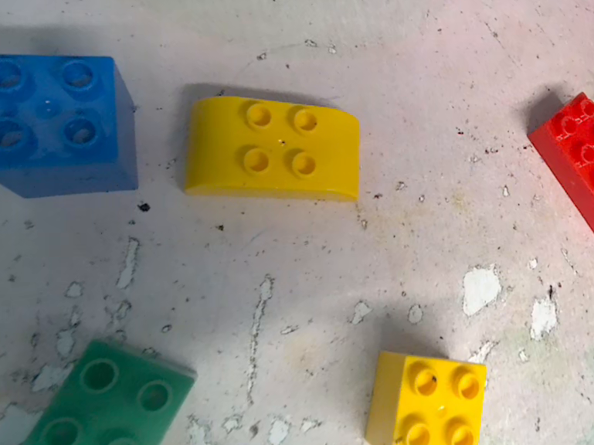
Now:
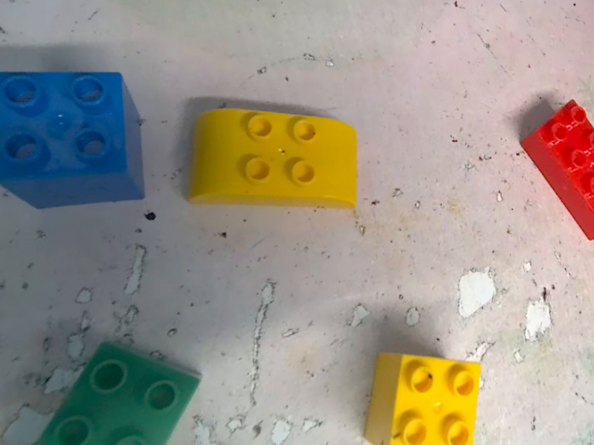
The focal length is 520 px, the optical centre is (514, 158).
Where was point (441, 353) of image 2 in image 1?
[444, 352]
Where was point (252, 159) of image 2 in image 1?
[250, 150]
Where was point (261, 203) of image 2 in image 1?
[260, 195]
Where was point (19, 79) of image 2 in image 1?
[4, 62]
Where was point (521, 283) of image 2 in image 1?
[527, 280]
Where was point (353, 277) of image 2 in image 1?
[354, 273]
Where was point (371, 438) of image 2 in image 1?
[371, 440]
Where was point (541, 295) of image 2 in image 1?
[547, 293]
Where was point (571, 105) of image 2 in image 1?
[580, 98]
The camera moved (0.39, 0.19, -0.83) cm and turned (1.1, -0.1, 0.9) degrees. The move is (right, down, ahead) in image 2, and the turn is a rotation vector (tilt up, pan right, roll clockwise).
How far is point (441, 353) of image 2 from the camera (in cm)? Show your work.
In image 1: (444, 352)
Lens distortion: small, but non-square pixels can throw off triangulation
Estimated depth ≈ 23.2 cm
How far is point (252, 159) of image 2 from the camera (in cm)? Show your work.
In image 1: (250, 150)
Lens distortion: small
Without the rotation = (250, 150) rotated by (-1.1, 0.1, -0.9) degrees = (251, 164)
Disparity in y = 164 - 159 = 5 px, too small to triangulate
Estimated depth ≈ 19.8 cm
